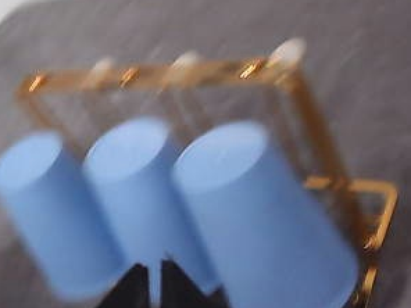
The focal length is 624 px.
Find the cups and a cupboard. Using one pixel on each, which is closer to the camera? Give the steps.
Cups: at (265, 226), depth ≈ 33.1 cm
Cupboard: at (372, 221), depth ≈ 44.0 cm
Depths: 33.1 < 44.0
Closer to the camera: cups
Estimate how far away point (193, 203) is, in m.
0.34
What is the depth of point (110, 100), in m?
0.73
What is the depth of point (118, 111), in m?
0.70
